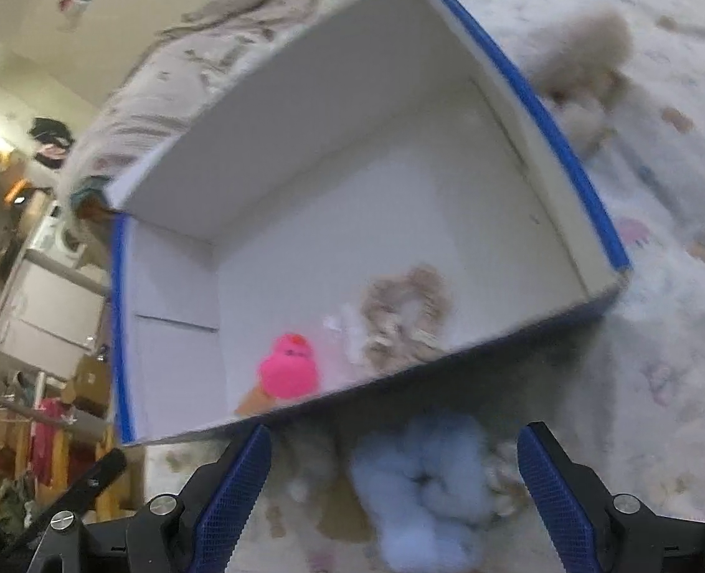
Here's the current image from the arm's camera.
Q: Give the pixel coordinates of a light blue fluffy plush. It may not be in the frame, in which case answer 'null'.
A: 431,512
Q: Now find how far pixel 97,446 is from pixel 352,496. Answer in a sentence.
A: The direct distance between pixel 352,496 and pixel 97,446 works out to 163.8 centimeters.
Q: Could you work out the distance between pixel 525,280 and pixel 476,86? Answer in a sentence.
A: A string stretched from pixel 525,280 to pixel 476,86 would measure 16.8 centimeters.
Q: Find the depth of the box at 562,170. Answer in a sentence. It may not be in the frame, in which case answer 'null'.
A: Relative to the camera, the box at 562,170 sits at a depth of 11.9 centimeters.
